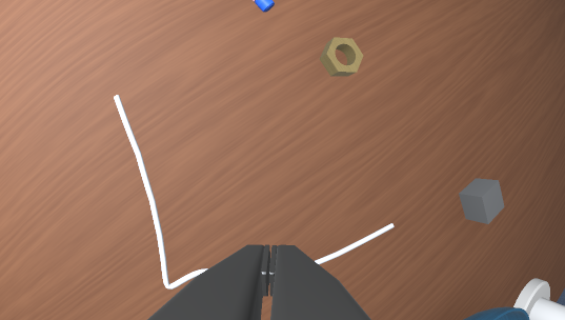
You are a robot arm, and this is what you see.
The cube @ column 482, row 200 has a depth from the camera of 229 millimetres.
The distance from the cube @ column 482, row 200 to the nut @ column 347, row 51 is 171 millimetres.
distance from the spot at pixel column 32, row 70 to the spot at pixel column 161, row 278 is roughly 174 millimetres
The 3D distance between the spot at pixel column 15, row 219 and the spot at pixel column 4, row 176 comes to 31 millimetres.
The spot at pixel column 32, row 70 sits 161 millimetres from the camera.
